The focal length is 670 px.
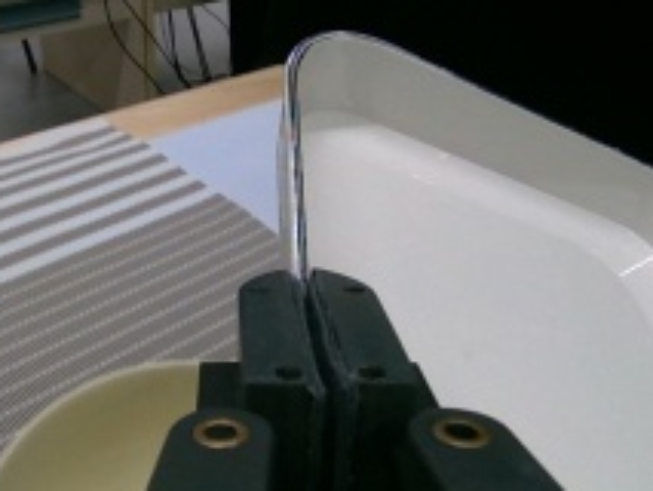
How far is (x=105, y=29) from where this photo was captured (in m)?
1.69

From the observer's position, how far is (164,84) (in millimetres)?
1833

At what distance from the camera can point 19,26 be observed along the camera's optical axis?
1.40 metres

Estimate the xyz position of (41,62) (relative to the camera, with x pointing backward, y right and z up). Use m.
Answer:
(-1.990, -0.882, 0.567)

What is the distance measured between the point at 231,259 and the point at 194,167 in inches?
4.40

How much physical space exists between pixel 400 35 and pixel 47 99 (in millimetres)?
1061

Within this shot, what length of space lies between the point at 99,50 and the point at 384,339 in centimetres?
183.6

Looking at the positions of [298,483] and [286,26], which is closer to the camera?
[298,483]

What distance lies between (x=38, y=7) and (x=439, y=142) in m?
1.43

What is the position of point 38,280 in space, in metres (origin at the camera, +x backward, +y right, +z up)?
(-0.358, -0.163, -0.020)

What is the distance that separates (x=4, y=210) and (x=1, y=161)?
0.07m

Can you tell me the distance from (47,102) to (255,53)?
2.220ft

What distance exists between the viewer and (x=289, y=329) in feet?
0.30

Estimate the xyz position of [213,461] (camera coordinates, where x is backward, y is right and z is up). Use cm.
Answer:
(-6.5, -1.1, -2.2)

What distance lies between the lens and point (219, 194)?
1.505 feet

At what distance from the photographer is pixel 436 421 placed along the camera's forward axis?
0.243 feet

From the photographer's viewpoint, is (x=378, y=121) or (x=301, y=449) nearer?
(x=301, y=449)

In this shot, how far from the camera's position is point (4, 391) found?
0.952 ft

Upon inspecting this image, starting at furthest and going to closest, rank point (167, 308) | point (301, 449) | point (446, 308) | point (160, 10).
1. point (160, 10)
2. point (167, 308)
3. point (446, 308)
4. point (301, 449)

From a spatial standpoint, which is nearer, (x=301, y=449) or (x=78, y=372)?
(x=301, y=449)

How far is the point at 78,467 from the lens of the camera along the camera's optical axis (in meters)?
0.22

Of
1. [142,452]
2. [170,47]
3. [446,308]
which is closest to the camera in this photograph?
[446,308]

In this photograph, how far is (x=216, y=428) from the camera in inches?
2.82
